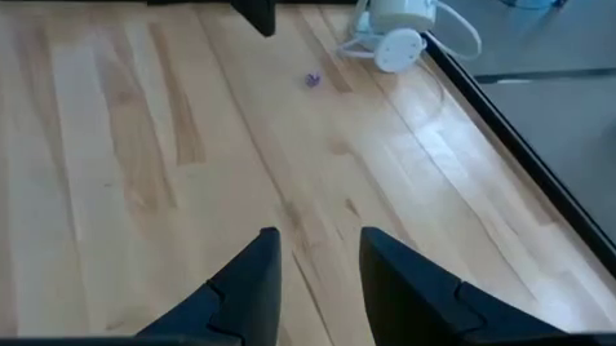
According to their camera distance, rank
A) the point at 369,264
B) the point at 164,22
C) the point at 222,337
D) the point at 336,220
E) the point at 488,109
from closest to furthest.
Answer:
the point at 222,337 < the point at 369,264 < the point at 336,220 < the point at 164,22 < the point at 488,109

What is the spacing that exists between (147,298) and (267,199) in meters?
0.147

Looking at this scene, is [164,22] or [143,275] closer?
[143,275]

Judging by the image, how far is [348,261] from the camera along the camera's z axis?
403 millimetres

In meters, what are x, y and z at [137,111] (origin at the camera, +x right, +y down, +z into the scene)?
(-0.181, -0.065, 0.441)

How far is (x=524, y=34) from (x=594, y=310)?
298.1 cm

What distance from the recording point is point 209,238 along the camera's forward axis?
1.229ft

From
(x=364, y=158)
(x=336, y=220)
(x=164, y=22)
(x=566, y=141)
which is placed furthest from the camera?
(x=566, y=141)

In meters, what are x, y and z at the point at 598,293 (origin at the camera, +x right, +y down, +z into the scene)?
(0.319, 0.133, 0.471)

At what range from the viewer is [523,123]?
7.645 feet

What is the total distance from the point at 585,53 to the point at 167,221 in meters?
3.497

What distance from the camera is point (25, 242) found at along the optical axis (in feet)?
1.062

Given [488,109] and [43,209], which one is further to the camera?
[488,109]

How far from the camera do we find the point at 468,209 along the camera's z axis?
1.619 ft

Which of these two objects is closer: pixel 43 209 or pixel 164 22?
pixel 43 209

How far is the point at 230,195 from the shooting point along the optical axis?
0.410 metres

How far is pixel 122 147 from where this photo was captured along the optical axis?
15.98 inches

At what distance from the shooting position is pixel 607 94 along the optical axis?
2.811 metres

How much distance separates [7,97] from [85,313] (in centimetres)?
24.3

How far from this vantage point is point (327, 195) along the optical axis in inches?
17.55

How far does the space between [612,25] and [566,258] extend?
12.932 feet

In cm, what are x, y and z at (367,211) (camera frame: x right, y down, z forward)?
(6.2, 4.0, 44.8)

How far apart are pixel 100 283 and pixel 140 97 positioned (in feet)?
0.705
